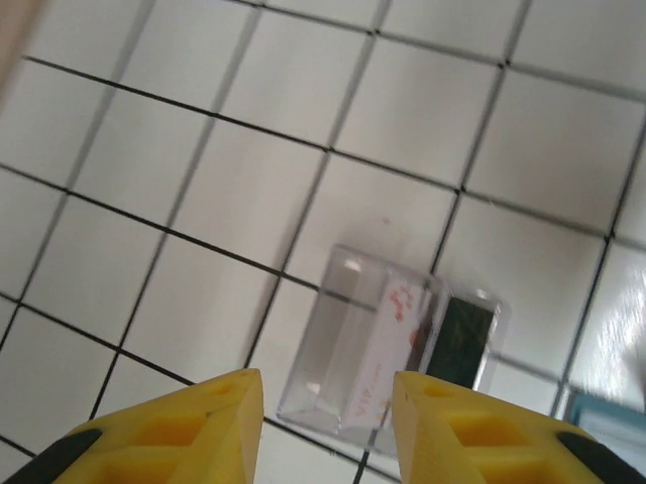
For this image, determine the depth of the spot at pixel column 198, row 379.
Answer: Approx. 29.3 centimeters
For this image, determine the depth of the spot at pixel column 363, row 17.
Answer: Approx. 31.1 centimeters
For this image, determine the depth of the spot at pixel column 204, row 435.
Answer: Approx. 6.3 centimeters
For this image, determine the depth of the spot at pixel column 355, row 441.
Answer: Approx. 26.8 centimeters
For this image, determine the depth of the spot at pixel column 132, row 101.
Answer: Approx. 33.5 centimeters
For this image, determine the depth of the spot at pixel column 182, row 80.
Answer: Approx. 33.0 centimeters
